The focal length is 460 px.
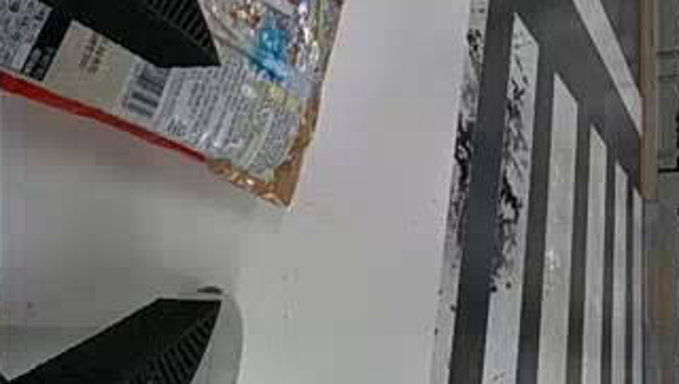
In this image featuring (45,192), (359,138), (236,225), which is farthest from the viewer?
(359,138)

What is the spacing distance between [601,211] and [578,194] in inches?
27.44

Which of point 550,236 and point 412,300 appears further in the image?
point 550,236

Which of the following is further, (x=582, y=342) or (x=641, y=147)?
(x=641, y=147)

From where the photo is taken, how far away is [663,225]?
5.841 meters

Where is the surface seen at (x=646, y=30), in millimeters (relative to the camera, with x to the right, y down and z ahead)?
(4176, -2202, 5823)

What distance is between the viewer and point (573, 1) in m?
3.558

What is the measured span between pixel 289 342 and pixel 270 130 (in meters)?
0.166

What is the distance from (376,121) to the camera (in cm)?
44.5

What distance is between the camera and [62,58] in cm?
22.1

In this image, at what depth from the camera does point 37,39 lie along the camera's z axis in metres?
0.216

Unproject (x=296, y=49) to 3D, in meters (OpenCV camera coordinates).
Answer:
(-0.029, -0.097, 0.315)

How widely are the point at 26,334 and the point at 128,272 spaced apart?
0.175ft

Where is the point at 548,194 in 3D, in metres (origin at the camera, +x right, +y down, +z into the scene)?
(1.379, 0.014, 2.920)

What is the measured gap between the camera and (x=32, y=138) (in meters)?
0.245

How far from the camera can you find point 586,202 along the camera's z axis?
11.664ft

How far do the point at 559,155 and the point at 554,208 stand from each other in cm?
39.0

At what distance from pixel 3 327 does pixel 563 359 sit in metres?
3.400

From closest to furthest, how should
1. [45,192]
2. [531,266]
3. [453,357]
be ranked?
[45,192] < [453,357] < [531,266]

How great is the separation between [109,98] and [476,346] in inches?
85.70

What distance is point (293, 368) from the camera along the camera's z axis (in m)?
0.362

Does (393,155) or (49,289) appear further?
(393,155)

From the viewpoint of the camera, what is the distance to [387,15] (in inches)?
18.28
